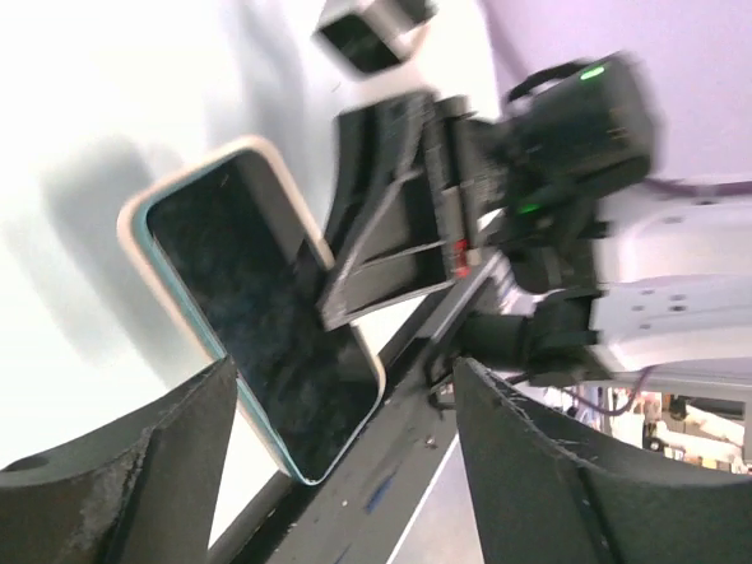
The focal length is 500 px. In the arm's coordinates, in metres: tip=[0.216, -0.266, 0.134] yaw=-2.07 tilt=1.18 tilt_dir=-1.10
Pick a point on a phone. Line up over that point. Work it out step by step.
Phone: pixel (223, 238)
Spot straight below the gripper: (112, 347)
Gap right in the picture ≈ 0.012 m
Gap up in the picture ≈ 0.045 m
Picture right, in the arm's axes = (cos(yaw), sin(yaw)) = (cos(-2.07), sin(-2.07)) = (-0.479, -0.878)
Picture up, in the arm's axes = (-sin(yaw), cos(yaw)) = (0.878, -0.479)
Move = gap right × picture right + gap up × picture up = 0.012 × (-0.479, -0.878) + 0.045 × (0.878, -0.479) = (0.034, -0.032) m
Goal = tip + move = (0.216, -0.266) + (0.034, -0.032) = (0.250, -0.298) m
Distance to move = √(0.034² + (-0.032)²) = 0.047 m
Already lined up (within 0.02 m)? 0.047 ≥ 0.02, so no
